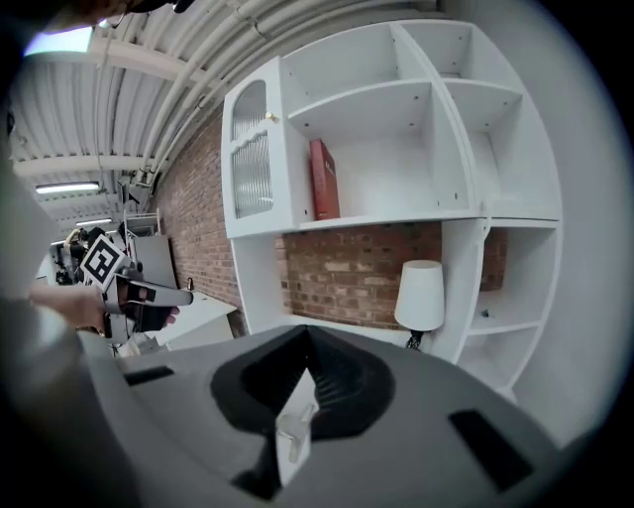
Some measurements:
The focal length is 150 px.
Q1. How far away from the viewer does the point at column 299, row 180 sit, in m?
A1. Roughly 0.383 m.

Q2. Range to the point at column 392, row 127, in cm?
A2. I'd estimate 36.9 cm.

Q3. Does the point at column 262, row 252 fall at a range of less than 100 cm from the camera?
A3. Yes

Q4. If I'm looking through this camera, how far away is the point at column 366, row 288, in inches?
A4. The depth is 24.5 in.

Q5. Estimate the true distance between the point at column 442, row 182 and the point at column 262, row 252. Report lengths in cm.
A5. It comes to 68.3 cm.

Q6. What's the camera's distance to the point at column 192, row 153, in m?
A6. Roughly 1.151 m.

